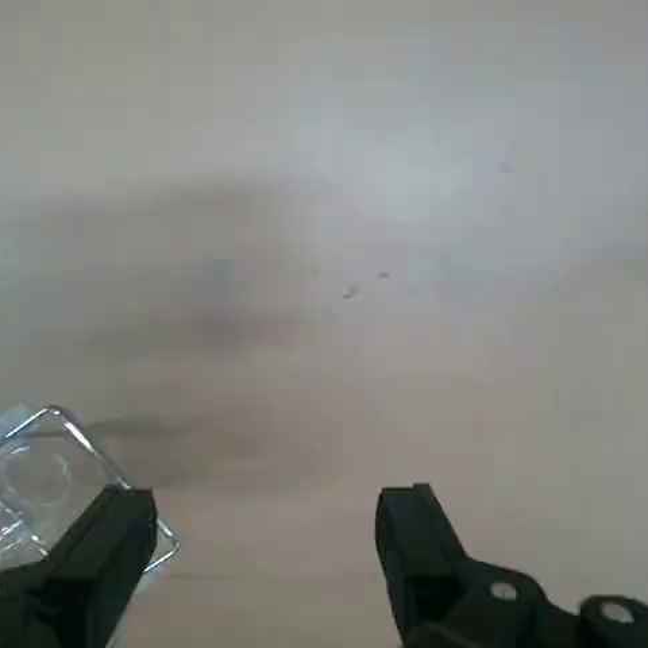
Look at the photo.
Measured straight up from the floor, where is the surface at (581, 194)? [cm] 0.0
